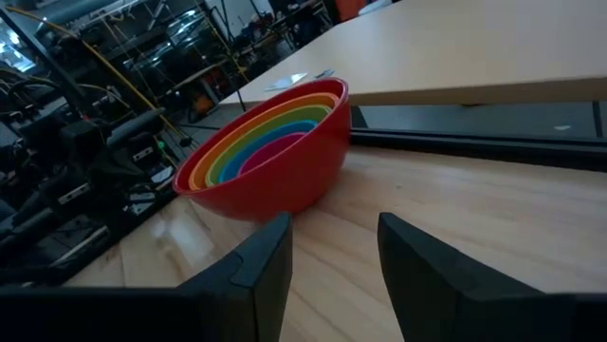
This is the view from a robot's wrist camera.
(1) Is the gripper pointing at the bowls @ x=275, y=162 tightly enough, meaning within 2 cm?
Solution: nope
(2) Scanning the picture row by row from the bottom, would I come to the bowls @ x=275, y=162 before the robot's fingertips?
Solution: nope
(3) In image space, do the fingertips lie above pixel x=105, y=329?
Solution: yep
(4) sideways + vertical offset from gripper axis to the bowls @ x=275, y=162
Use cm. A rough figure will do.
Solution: 4 to the left, 4 down
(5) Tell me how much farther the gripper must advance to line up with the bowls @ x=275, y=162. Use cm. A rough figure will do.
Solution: 19
